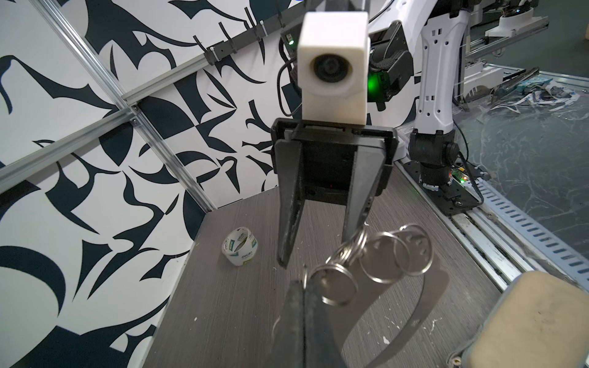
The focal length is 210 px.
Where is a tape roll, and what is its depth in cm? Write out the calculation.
Position in the image: (240, 244)
Opposite edges: (229, 233), (251, 259)
Span in the image = sqrt((251 - 229)**2 + (259 - 233)**2) = 34 px
Actual span ~ 10.0 cm
Distance = focal length * actual span / span in the image = 210 * 10.0 / 34 = 61.8 cm
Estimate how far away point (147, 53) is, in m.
0.593
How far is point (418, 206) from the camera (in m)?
0.490
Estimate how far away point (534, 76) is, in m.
0.682
